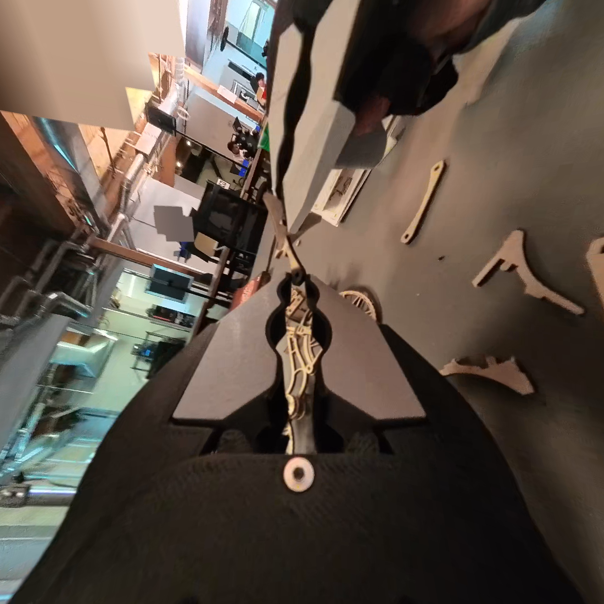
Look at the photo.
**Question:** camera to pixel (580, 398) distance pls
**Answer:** Pixel (580, 398) sits about 8.0 centimetres away.

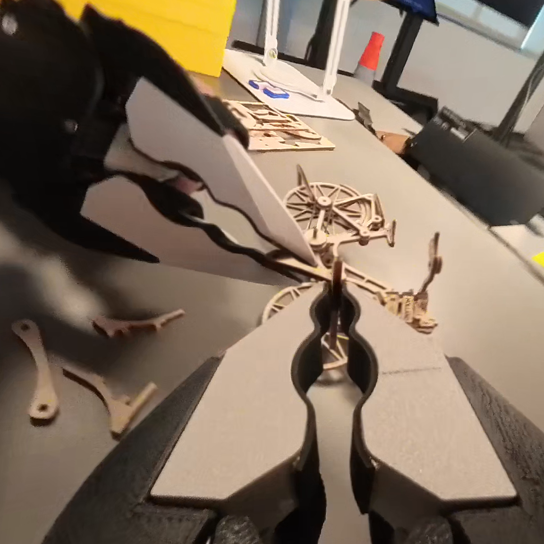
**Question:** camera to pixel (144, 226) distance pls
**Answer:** Pixel (144, 226) sits about 18.6 centimetres away.

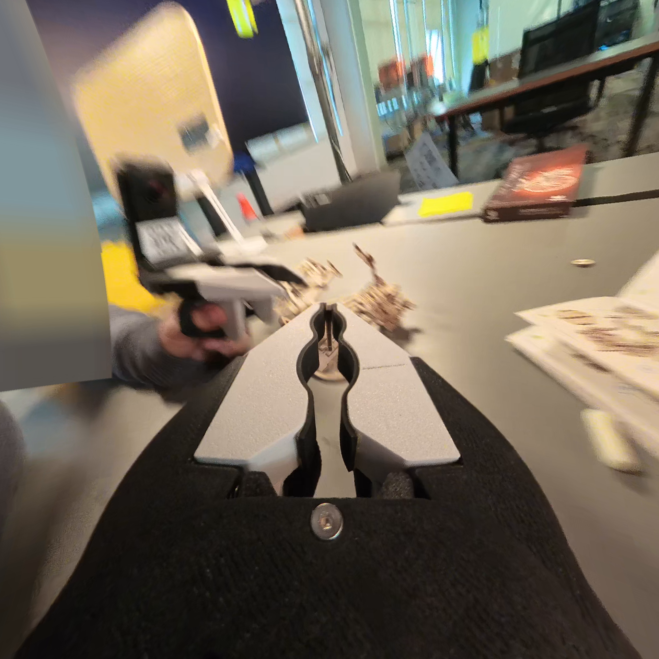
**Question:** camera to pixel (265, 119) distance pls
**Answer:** Pixel (265, 119) sits about 178.6 centimetres away.

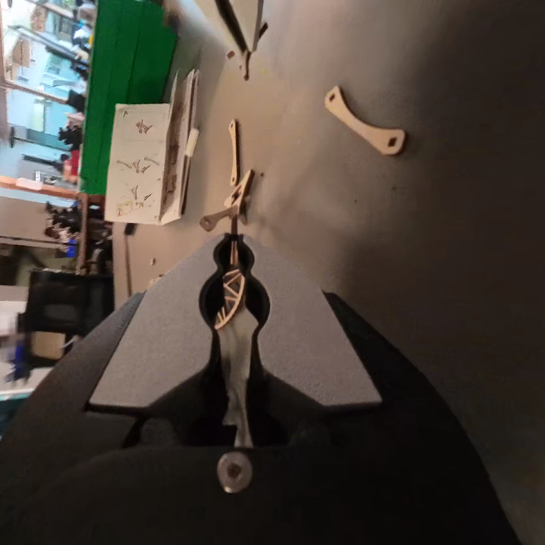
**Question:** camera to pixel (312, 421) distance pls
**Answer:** Pixel (312, 421) sits about 6.6 centimetres away.

